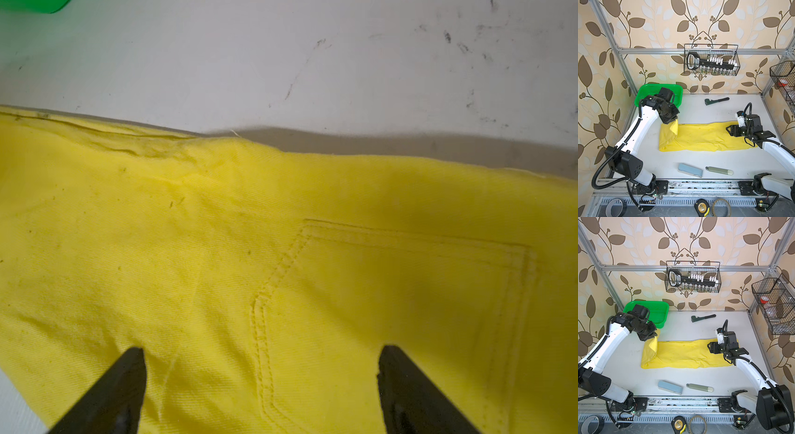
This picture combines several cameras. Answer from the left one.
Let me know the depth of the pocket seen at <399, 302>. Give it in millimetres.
190mm
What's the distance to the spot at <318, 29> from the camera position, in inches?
10.1in
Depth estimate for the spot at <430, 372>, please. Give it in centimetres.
18.1cm
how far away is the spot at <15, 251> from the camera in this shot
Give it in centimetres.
26.9cm
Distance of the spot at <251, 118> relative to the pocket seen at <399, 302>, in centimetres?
16.3cm
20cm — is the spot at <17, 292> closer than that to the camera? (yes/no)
no
